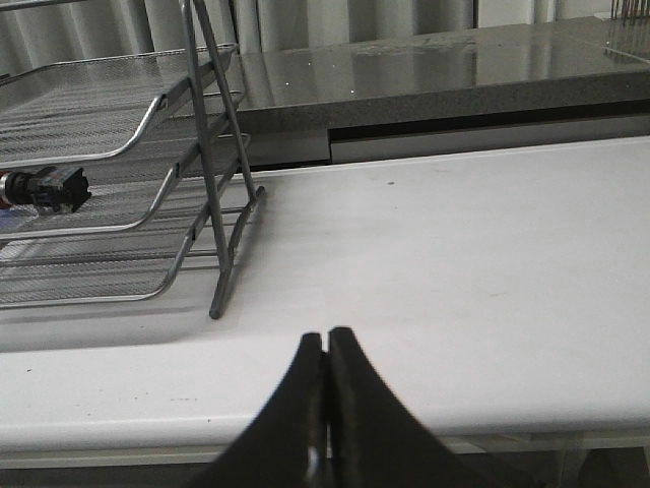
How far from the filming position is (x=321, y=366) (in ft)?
0.307

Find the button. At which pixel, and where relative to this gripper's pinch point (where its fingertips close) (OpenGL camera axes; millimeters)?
(45, 189), offset (-234, 67, -304)

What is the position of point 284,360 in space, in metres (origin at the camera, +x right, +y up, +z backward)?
(-0.029, -0.099, -0.387)

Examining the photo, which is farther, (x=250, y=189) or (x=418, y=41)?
(x=418, y=41)

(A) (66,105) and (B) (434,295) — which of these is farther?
(A) (66,105)

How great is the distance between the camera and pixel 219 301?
452 millimetres

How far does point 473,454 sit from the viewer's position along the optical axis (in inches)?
13.21

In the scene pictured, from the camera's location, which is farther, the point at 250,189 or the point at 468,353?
the point at 250,189

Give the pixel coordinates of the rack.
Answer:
(121, 162)

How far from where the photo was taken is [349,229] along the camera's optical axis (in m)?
0.567

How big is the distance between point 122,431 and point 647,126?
744 millimetres

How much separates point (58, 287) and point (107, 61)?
14.68 inches

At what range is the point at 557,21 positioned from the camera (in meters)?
1.124

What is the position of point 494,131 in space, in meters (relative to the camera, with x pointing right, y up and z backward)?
(0.245, 0.143, -0.716)

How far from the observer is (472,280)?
45.1 centimetres

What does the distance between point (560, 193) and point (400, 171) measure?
20.6 centimetres

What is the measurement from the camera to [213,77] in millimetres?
524

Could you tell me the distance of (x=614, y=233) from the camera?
49.7 cm

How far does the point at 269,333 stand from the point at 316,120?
385mm
